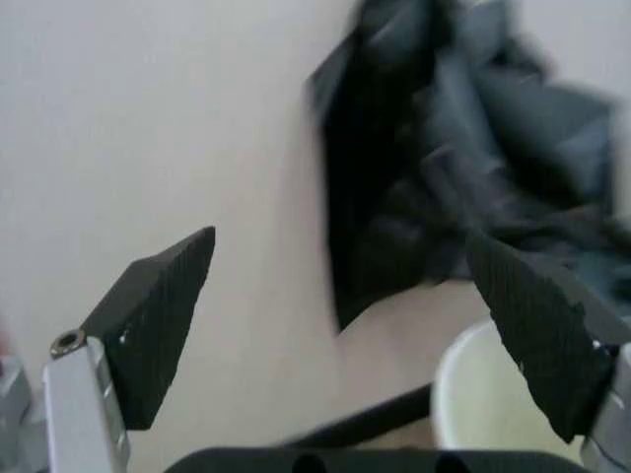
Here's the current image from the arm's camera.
The camera sees pixel (192,434) at a depth of 51cm.
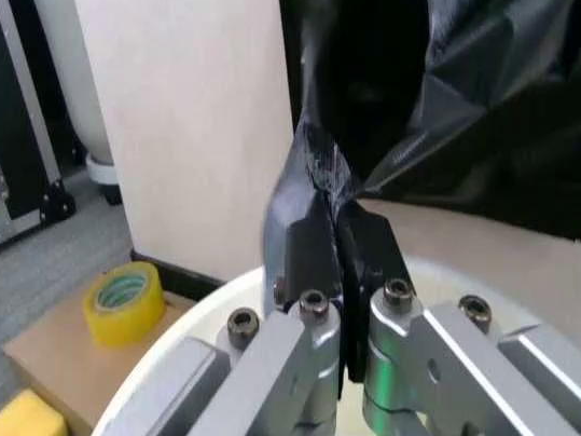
The camera sees pixel (0,116) at a depth of 90cm.
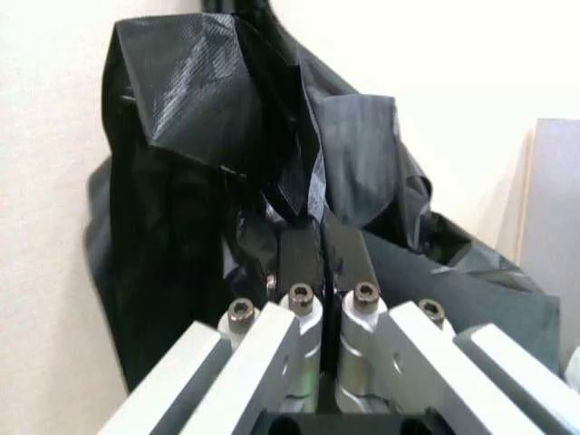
The camera sees pixel (14,228) at a depth of 22cm.
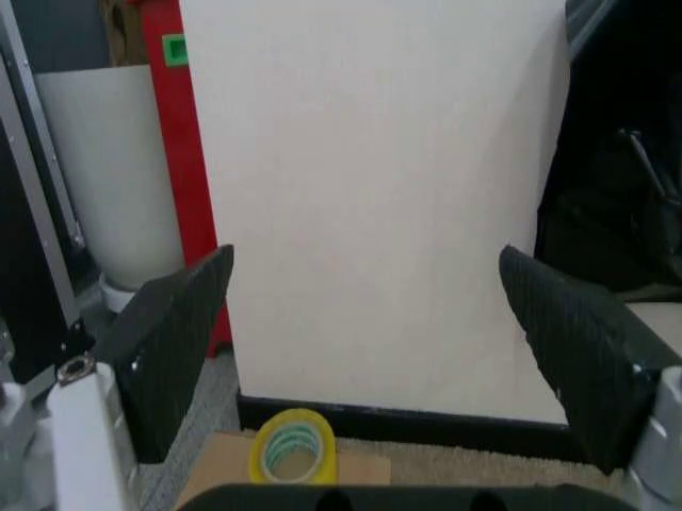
The camera sees pixel (382,244) at a depth of 50cm.
